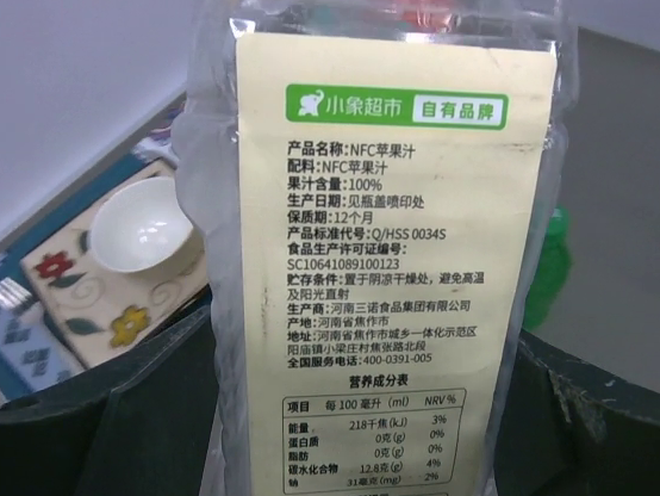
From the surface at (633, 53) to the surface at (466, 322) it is 66.4 centimeters.
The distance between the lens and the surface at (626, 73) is 56.4 centimeters.
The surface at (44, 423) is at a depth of 6.3 centimeters.
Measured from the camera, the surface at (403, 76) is 7.3 centimeters away.
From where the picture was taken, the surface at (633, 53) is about 57.9 centimeters away.
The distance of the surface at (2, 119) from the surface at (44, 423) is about 65.2 centimeters.
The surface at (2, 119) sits 57.7 centimeters from the camera.
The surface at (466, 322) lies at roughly 8.8 centimeters from the camera.
